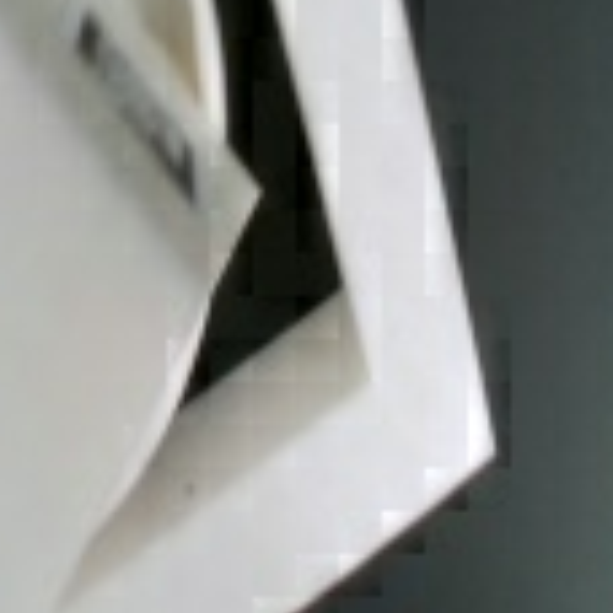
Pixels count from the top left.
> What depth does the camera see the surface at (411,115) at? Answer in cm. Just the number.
15.5
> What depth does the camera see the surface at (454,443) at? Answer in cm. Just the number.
16.9
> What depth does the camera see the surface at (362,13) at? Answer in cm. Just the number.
15.0
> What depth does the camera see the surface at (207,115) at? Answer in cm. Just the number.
15.5
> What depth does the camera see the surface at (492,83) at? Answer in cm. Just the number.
18.7
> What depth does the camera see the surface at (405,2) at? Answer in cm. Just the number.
18.1
